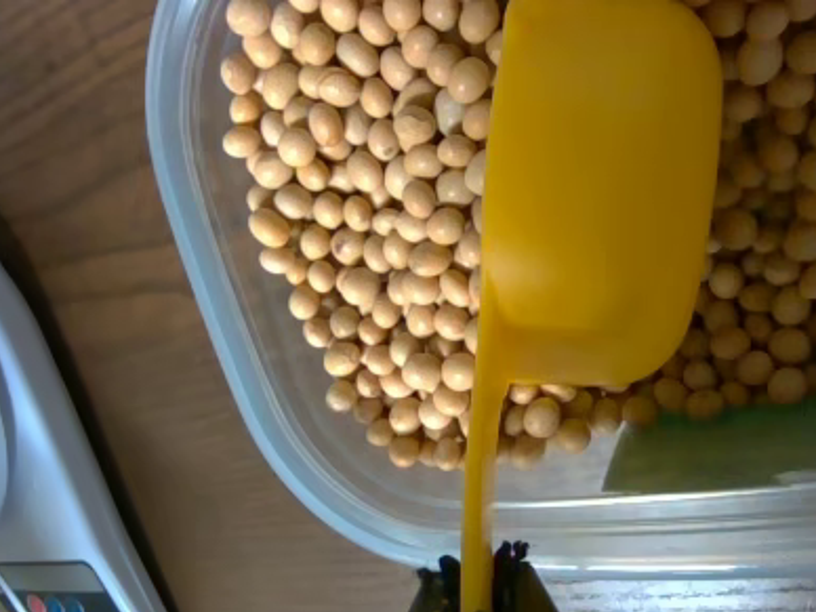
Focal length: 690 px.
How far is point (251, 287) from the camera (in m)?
0.127
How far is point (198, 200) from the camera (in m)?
0.121
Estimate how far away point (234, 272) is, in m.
0.125
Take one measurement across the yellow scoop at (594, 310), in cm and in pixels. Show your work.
Actual size ≈ 2.9 cm
Endpoints: (481, 301), (689, 319)
Apparent size = sqrt((689 - 481)^2 + (319 - 301)^2) = 209 px
